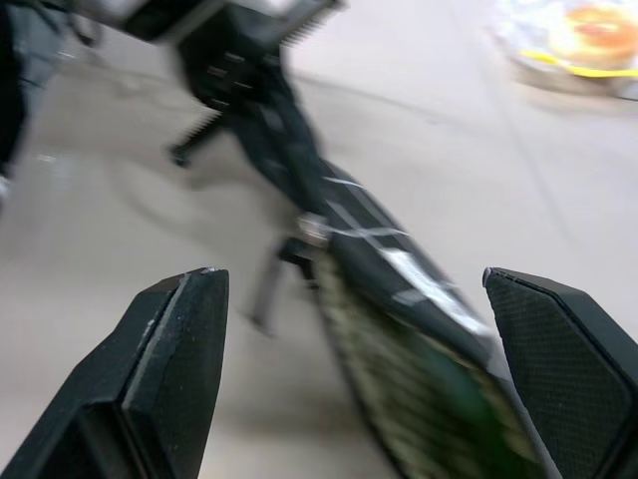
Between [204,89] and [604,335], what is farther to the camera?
[204,89]

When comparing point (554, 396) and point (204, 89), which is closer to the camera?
point (554, 396)

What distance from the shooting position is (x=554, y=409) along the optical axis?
0.244 feet

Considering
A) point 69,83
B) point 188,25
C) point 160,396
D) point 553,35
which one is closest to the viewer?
point 160,396

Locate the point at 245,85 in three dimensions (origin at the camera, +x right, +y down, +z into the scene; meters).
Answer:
(-0.033, -0.073, 0.187)

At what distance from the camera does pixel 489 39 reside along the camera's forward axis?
18.61 inches

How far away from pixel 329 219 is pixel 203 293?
0.279 ft

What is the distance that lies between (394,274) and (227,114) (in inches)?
4.67

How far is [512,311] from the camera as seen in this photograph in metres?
0.091

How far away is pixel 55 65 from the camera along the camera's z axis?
278 mm

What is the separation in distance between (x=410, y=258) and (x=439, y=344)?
4.0 centimetres

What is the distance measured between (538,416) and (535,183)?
31.1cm

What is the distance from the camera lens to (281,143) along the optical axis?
0.180 metres

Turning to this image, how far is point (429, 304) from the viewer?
138mm

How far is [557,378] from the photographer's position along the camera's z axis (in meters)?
0.073

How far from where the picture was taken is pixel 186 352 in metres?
0.067

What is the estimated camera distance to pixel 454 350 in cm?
12.9

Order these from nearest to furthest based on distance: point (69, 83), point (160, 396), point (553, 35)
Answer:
point (160, 396)
point (69, 83)
point (553, 35)

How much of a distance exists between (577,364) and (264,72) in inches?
6.66

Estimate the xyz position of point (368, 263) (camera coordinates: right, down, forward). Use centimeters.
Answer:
(2.0, 0.9, 14.8)

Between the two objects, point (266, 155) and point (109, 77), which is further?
point (109, 77)

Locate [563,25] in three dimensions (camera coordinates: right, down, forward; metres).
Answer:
(0.297, -0.254, 0.462)
